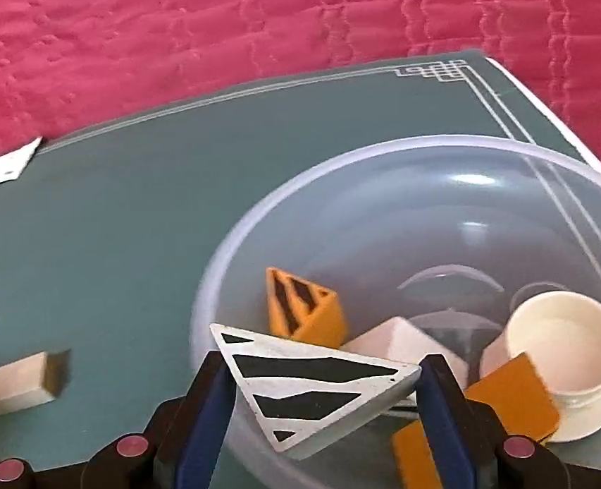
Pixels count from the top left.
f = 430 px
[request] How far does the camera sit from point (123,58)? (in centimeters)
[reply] About 52.0 cm.
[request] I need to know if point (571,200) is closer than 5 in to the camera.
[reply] No.
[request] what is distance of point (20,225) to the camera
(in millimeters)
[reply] About 389 mm.
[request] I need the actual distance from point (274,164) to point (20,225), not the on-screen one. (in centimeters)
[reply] About 28.0 cm.
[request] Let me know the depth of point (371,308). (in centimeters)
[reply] About 21.0 cm.
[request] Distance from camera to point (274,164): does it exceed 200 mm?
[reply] Yes.
